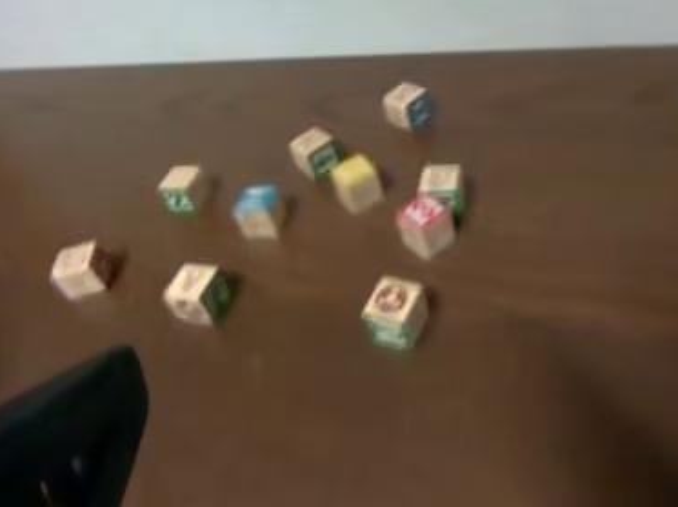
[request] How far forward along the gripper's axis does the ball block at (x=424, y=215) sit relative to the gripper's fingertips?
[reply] It's 301 mm.
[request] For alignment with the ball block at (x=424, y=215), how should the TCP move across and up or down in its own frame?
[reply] Move 3 mm left and 129 mm down.
